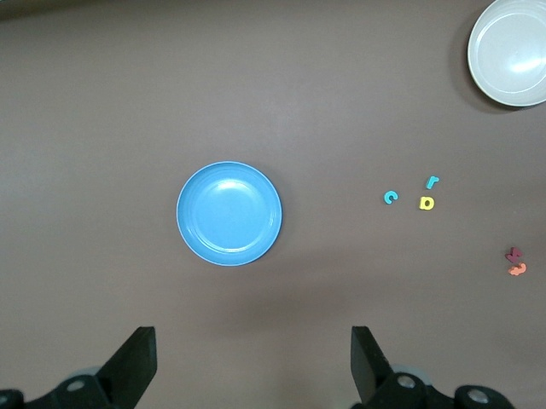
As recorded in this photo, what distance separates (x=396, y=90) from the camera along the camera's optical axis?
613 mm

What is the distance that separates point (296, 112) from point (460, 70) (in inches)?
12.27

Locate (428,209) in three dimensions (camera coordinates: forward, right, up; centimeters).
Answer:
(62.9, 29.2, -0.2)

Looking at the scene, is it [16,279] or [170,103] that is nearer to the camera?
[170,103]

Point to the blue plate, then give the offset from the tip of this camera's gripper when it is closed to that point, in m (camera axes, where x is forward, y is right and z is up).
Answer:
(229, 213), offset (0.473, -0.079, 0.052)

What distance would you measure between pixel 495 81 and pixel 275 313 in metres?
0.602

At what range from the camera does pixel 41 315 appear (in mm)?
679

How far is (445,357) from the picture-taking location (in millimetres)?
662

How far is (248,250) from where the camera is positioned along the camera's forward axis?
0.637 meters

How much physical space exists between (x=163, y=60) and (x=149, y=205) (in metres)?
0.278

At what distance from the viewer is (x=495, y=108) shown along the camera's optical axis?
0.611m

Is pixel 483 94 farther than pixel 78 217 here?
No

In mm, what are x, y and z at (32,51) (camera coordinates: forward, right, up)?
(626, -463, 299)

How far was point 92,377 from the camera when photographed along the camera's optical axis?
0.357ft

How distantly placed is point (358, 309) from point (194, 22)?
63.6 cm

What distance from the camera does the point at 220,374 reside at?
0.680 meters

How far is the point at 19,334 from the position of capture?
2.245ft
